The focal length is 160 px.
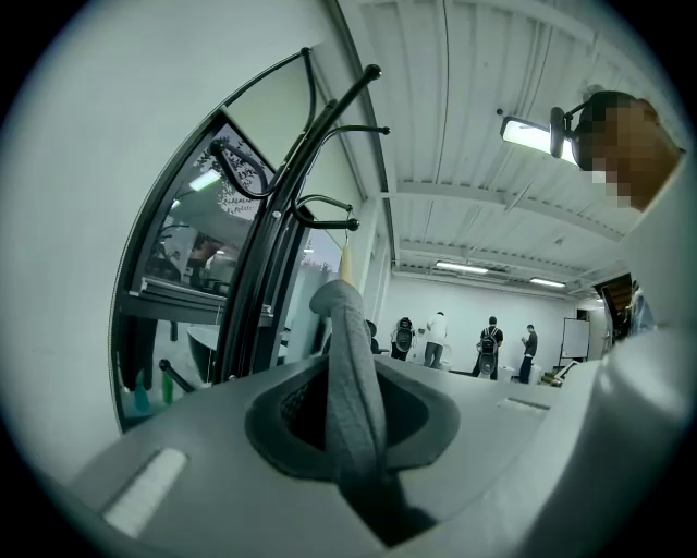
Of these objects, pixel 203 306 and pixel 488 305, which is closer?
pixel 203 306

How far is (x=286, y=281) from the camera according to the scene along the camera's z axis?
2.958 feet

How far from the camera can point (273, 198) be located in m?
0.215

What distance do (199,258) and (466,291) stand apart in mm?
4533

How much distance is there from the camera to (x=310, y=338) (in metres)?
1.710

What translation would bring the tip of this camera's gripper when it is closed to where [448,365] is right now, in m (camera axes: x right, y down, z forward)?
(2.184, 1.901, 2.930)

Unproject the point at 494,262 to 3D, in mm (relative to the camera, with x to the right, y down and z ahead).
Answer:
(2943, -301, 2657)

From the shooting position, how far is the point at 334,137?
3.420 ft

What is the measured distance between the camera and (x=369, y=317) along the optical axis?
2.468 meters

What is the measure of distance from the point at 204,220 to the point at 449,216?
2775 mm

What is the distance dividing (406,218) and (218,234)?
2613 millimetres

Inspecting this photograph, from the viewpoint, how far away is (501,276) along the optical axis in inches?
121.33

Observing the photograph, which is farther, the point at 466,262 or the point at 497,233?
the point at 466,262

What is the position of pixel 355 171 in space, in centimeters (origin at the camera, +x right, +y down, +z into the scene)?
(7.0, -105.4, 147.7)

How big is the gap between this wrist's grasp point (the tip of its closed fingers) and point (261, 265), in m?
0.179

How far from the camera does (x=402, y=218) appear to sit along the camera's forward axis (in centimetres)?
258.1

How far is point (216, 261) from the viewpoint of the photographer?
0.560 m

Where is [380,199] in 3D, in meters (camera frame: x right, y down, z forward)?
(0.398, -0.958, 1.910)

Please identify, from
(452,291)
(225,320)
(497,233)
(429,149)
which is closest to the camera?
(225,320)

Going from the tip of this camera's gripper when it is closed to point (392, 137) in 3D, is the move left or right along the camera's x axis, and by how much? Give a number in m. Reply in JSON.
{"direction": "right", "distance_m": 0.410}

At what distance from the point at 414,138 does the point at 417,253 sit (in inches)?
91.26

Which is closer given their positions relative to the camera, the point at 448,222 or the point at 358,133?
the point at 358,133

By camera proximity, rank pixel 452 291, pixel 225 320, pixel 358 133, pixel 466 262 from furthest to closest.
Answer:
pixel 452 291 > pixel 466 262 > pixel 358 133 > pixel 225 320

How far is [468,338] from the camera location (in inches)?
126.57

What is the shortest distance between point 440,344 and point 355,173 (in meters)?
3.374

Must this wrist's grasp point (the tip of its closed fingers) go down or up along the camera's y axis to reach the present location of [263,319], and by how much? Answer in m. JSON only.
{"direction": "down", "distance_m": 0.176}

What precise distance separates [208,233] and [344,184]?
117.8 centimetres
